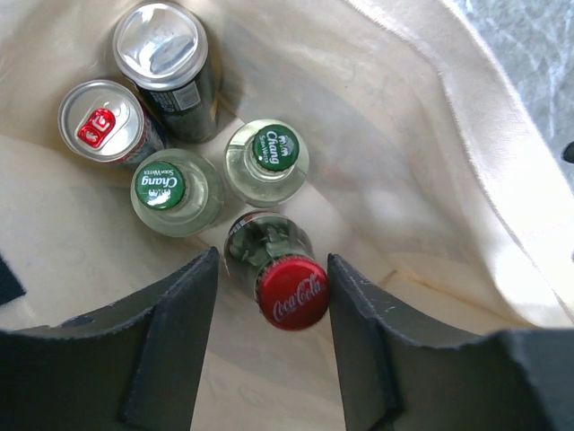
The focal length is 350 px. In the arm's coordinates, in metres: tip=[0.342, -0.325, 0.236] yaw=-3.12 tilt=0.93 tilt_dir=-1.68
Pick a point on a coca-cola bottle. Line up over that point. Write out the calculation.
Coca-cola bottle: at (256, 238)
Where the gripper would land: (271, 259)
Offset right in the image ≈ -0.003 m
Offset up in the image ≈ 0.008 m
Image right, in the arm's axes = (cos(yaw), sin(yaw)) = (cos(-3.12), sin(-3.12)) = (-1.000, -0.022)
Image up, in the arm's axes = (-sin(yaw), cos(yaw)) = (0.022, -1.000)
Move = offset right · image right + offset up · image up = -0.003 · (-1.000, -0.022) + 0.008 · (0.022, -1.000) = (0.003, -0.008) m
Target = tip + move = (0.342, -0.325) + (0.003, -0.008) = (0.345, -0.333) m
Distance to move = √(0.003² + (-0.008)²) = 0.009 m
Lined up before the move (within 0.02 m)? 0.009 < 0.02, so yes
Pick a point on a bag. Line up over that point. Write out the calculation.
Bag: at (423, 192)
Where the gripper would land: (271, 259)
Offset right in the image ≈ 0.111 m
Offset up in the image ≈ 0.039 m
Image right, in the arm's axes = (cos(yaw), sin(yaw)) = (cos(-3.12), sin(-3.12)) = (-1.000, -0.022)
Image up, in the arm's axes = (-sin(yaw), cos(yaw)) = (0.022, -1.000)
Move = offset right · image right + offset up · image up = 0.111 · (-1.000, -0.022) + 0.039 · (0.022, -1.000) = (-0.110, -0.041) m
Target = tip + move = (0.342, -0.325) + (-0.110, -0.041) = (0.232, -0.366) m
Distance to move = √((-0.110)² + (-0.041)²) = 0.117 m
Lined up before the move (within 0.02 m)? 0.117 ≥ 0.02, so no
